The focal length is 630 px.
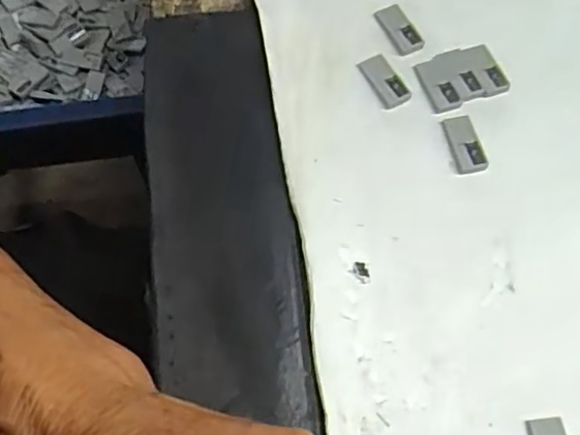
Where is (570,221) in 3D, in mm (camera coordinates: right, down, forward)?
(126, 2, 282)

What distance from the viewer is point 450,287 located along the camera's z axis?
0.878ft

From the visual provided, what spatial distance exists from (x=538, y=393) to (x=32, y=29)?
1.398 feet

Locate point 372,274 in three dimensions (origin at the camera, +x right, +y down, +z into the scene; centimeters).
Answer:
(3.5, 2.4, 26.5)

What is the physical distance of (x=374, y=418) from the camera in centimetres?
24.5

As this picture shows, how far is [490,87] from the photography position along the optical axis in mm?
300

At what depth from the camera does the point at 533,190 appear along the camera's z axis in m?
0.284

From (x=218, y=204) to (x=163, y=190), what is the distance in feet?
0.077

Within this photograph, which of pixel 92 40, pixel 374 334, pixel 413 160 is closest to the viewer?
pixel 374 334

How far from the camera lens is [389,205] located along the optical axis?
10.92 inches

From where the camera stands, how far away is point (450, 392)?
0.824 ft

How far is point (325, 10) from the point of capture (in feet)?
1.052

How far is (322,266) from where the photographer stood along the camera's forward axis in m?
0.260

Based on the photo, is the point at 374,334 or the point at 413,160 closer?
the point at 374,334

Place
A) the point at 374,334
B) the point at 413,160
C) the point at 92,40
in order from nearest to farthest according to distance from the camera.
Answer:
the point at 374,334 → the point at 413,160 → the point at 92,40

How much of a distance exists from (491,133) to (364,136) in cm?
6.0

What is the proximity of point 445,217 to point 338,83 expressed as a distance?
0.082m

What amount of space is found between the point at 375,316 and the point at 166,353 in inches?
3.28

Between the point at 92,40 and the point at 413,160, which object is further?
the point at 92,40

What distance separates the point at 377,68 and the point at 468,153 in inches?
2.35

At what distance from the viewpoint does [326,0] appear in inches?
12.71

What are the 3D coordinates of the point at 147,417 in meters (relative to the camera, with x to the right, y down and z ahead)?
(-0.041, 0.057, 0.186)

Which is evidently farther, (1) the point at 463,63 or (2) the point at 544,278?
(1) the point at 463,63
